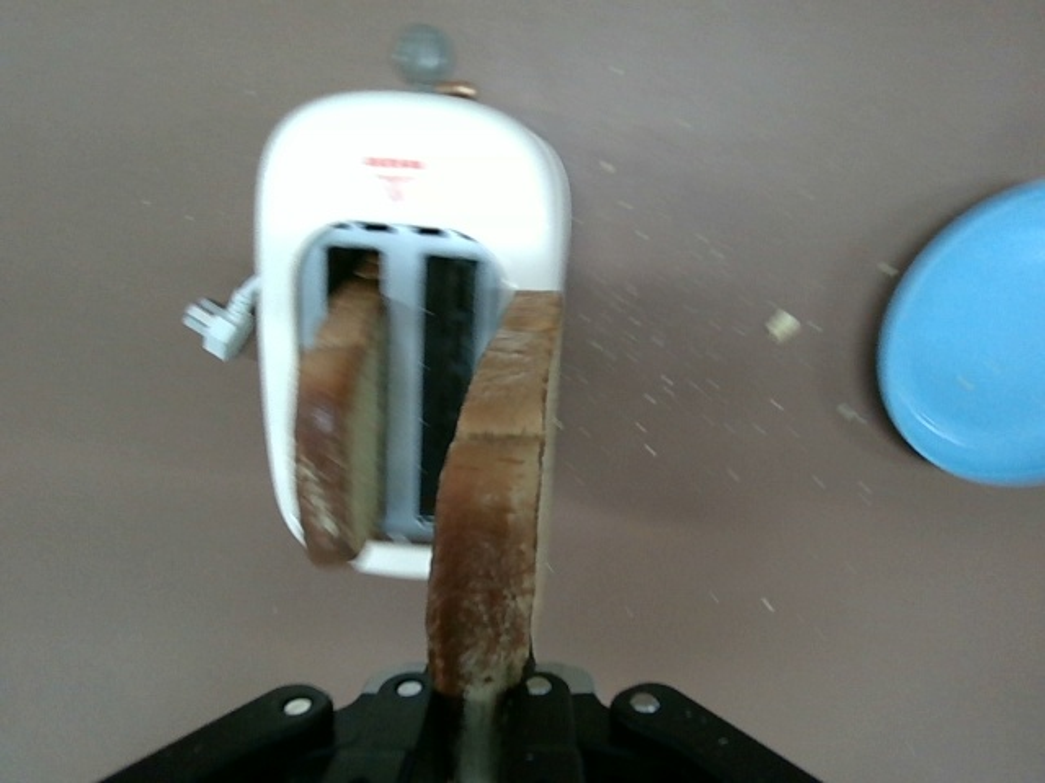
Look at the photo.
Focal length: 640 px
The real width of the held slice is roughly 0.022 meters.
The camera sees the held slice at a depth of 0.130 meters.
